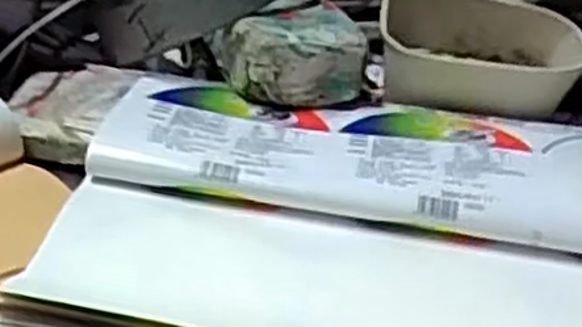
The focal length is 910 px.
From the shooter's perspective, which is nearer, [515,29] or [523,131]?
[523,131]

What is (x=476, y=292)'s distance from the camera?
62.8 centimetres

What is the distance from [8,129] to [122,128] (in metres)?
0.08

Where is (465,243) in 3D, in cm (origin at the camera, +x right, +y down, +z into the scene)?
(12.3, 5.6, 63.9)

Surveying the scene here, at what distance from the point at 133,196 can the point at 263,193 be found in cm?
9.4

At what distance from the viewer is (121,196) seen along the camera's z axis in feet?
2.13

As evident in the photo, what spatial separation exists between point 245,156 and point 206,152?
2.8 cm

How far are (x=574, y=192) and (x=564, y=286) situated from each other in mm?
74

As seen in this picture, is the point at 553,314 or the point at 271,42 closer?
the point at 553,314

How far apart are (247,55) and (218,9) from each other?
4.3cm

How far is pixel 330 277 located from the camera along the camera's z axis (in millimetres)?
619

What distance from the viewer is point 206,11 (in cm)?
71.5

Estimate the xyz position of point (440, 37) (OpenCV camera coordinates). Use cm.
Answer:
(13.5, -11.4, 83.2)

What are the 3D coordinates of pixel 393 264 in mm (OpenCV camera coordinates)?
(71, 70, 627)

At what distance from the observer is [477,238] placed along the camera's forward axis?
2.099 feet

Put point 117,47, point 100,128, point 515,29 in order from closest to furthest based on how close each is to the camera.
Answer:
1. point 100,128
2. point 117,47
3. point 515,29

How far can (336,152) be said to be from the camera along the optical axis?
681mm

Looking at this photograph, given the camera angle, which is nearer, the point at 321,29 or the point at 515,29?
the point at 321,29

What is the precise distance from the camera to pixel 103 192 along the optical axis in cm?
65.0

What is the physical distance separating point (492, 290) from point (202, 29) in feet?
0.98

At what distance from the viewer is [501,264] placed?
633 mm

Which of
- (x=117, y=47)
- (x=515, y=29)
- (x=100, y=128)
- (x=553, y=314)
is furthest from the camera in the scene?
(x=515, y=29)

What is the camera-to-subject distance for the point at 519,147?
70.4cm
